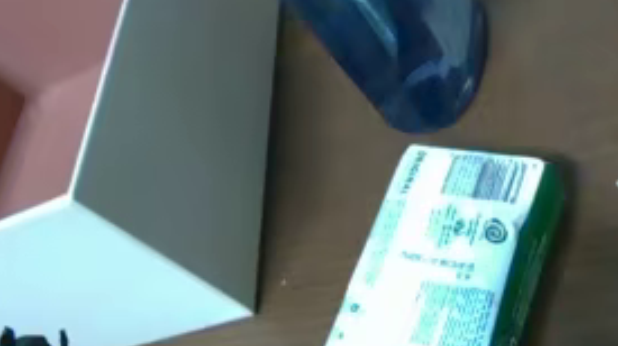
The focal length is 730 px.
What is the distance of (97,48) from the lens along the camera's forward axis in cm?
41.7

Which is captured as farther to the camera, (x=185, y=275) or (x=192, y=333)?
(x=192, y=333)

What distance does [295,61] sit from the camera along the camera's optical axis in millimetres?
356

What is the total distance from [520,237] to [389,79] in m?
0.082

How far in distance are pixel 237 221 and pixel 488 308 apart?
4.83 inches

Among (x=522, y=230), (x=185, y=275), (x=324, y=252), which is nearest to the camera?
(x=522, y=230)

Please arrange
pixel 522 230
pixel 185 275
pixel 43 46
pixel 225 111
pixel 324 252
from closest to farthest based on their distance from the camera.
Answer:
pixel 522 230 < pixel 185 275 < pixel 324 252 < pixel 225 111 < pixel 43 46

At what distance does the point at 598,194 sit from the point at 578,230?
0.014 metres

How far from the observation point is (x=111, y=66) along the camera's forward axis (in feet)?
0.826

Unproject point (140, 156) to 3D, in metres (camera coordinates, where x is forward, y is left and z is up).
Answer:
(0.256, 0.055, 0.006)

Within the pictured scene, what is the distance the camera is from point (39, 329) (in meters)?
0.295

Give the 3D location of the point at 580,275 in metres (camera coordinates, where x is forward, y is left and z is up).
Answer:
(0.220, -0.085, -0.032)

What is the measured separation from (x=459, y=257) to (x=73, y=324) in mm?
157

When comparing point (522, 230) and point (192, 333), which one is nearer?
point (522, 230)

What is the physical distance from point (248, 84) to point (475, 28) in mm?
106

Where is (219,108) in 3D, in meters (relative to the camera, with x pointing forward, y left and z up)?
(0.306, 0.035, 0.027)

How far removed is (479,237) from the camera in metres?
0.214

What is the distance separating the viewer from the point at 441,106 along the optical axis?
0.899 feet

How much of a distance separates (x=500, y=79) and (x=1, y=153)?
30.2 centimetres

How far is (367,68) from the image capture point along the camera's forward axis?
0.260 meters

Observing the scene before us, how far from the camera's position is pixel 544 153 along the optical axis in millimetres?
250

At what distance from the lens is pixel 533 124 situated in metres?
0.259

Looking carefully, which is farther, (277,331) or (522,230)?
(277,331)
